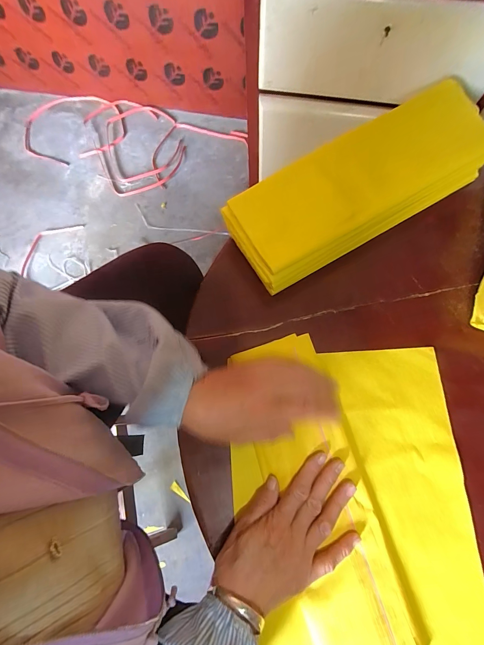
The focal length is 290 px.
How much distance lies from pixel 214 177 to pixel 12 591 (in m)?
1.134

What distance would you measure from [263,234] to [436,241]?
0.864 ft

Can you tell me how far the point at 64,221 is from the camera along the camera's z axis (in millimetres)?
1034

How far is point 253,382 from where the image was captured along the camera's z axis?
0.294 metres

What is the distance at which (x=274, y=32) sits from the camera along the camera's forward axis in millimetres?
432

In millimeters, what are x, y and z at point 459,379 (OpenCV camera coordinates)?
(271, 73, 362)

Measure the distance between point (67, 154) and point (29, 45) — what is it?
32.1 cm

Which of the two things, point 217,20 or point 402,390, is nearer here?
point 402,390

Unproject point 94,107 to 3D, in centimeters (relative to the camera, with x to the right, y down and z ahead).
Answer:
(-56.1, -81.6, 116.7)

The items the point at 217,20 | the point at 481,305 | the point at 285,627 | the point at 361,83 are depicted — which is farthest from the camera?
the point at 217,20

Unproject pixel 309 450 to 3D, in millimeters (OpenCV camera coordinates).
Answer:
(80, 151, 339)

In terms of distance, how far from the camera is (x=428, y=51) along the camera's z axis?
40.8 centimetres

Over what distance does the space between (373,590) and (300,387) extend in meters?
0.232

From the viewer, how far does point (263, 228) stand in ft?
1.173

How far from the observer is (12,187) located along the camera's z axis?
1080 millimetres

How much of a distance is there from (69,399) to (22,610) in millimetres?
133

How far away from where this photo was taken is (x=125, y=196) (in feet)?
3.535

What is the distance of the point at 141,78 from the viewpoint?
1.081m

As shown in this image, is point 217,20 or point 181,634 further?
point 217,20

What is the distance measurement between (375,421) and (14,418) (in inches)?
14.07

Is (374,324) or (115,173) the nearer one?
(374,324)

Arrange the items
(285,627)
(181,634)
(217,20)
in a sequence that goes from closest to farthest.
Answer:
(181,634), (285,627), (217,20)

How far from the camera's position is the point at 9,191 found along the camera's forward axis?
106.0 cm
